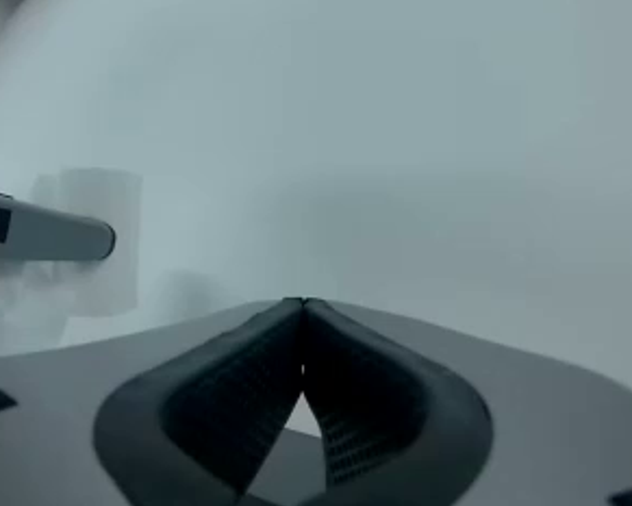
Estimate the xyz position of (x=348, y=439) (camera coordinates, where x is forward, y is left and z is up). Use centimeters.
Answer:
(10.0, -0.9, -5.7)

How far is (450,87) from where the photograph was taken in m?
0.222

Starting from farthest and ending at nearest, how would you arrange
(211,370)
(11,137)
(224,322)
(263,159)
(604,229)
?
(11,137), (263,159), (604,229), (224,322), (211,370)

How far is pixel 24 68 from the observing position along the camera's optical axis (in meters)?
0.656

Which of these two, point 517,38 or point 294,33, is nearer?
point 517,38

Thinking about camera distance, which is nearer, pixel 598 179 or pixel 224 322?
pixel 224 322

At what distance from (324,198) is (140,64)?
1.248 ft

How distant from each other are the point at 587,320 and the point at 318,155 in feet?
0.744

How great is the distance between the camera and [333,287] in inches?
9.72

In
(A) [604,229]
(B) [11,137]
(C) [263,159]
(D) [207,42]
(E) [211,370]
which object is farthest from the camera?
(B) [11,137]

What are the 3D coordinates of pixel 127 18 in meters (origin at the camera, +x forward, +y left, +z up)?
(0.451, 0.365, 0.408)

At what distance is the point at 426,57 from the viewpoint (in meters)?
0.231

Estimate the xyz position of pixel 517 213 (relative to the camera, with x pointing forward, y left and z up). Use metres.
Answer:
(0.201, -0.134, 0.019)

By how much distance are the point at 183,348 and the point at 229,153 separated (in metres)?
0.253

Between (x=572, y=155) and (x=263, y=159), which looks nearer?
(x=572, y=155)

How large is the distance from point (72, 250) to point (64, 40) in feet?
2.578

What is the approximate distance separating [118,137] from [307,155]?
290 millimetres

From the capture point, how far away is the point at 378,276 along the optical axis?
235 mm

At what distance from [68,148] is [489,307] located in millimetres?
587

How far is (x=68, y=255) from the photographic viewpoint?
7.21 inches

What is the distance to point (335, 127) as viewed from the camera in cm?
25.9

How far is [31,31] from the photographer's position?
0.745 meters

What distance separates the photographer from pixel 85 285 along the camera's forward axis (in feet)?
0.684
